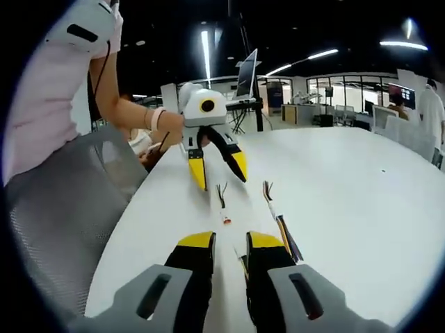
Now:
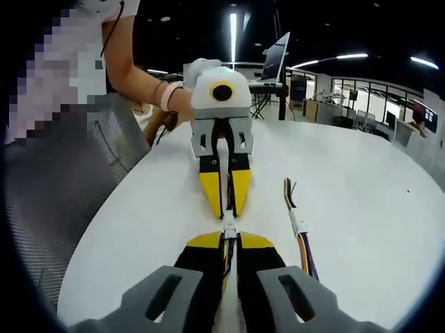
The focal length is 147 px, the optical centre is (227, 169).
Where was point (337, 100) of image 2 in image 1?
[314, 99]
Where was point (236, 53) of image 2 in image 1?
[211, 69]
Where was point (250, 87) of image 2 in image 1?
[227, 105]
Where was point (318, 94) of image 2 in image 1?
[295, 97]
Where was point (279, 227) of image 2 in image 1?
[262, 215]
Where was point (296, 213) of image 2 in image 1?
[273, 204]
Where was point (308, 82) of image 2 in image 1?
[284, 87]
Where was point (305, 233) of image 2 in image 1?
[281, 216]
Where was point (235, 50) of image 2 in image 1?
[209, 67]
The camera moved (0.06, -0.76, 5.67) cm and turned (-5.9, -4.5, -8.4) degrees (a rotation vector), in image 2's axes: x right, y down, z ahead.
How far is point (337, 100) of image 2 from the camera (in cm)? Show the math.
Same point in image 1: (314, 99)
Lens distortion: too large to triangulate
Depth by eye ≈ 374.2 cm
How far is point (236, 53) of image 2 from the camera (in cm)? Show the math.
Same point in image 1: (211, 69)
Lens distortion: too large to triangulate
Depth by eye ≈ 422.6 cm
